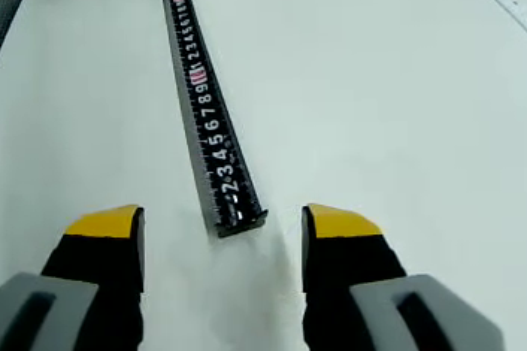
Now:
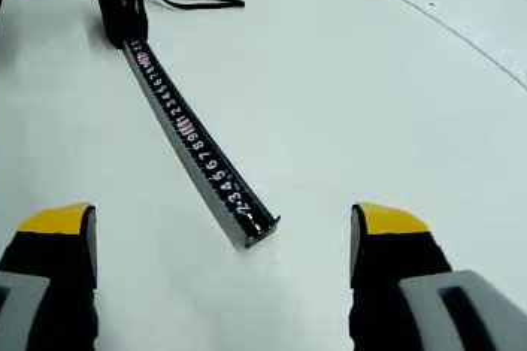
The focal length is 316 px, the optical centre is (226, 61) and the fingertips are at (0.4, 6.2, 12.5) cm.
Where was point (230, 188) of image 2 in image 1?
[224, 158]
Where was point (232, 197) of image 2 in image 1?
[221, 170]
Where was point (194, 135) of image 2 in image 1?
[204, 86]
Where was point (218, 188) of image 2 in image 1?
[210, 155]
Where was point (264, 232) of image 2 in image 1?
[245, 224]
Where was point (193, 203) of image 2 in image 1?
[180, 166]
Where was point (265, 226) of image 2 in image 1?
[248, 217]
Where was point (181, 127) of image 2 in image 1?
[193, 75]
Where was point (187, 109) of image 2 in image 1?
[205, 56]
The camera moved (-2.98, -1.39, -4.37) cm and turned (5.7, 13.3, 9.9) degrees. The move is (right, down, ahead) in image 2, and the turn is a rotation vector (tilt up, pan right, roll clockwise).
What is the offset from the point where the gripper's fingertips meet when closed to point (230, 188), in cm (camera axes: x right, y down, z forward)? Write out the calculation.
Match in image 1: (224, 158)
Lens distortion: small
Corrected for the turn = (224, 158) rotated by (-5.7, -13.3, -9.9) degrees = (169, 202)
Disparity in x = 169 - 230 = -61 px
Pixels from centre = 169 - 226 = -57 px
Depth = (focal length * move right - pixels from centre * move ahead) / disparity = (316 * (-2.98) - (-57) * (-4.37)) / (-61) = (-941.68 - 249.09) / (-61) = -1190.77 / (-61) = 19.5 cm
Right of the camera: about 0.3 cm
Down from the camera: about 8.3 cm
From the fingertips = (right, down, depth) - fingertips = (0.3, 8.3, 19.5) - (0.4, 6.2, 12.5) = (-0.1, 2.1, 7.0) cm
Between the fingers? no
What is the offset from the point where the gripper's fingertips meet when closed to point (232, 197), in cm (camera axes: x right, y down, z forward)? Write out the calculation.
Match in image 1: (221, 170)
Lens distortion: small
Corrected for the turn = (221, 170) rotated by (-5.7, -13.3, -9.9) degrees = (168, 216)
Disparity in x = 168 - 232 = -64 px
Pixels from centre = 168 - 226 = -58 px
Depth = (focal length * move right - pixels from centre * move ahead) / disparity = (316 * (-2.98) - (-58) * (-4.37)) / (-64) = (-941.68 - 253.46) / (-64) = -1195.14 / (-64) = 18.7 cm
Right of the camera: about 0.4 cm
Down from the camera: about 8.7 cm
From the fingertips = (right, down, depth) - fingertips = (0.4, 8.7, 18.7) - (0.4, 6.2, 12.5) = (0.0, 2.5, 6.2) cm
Between the fingers? no
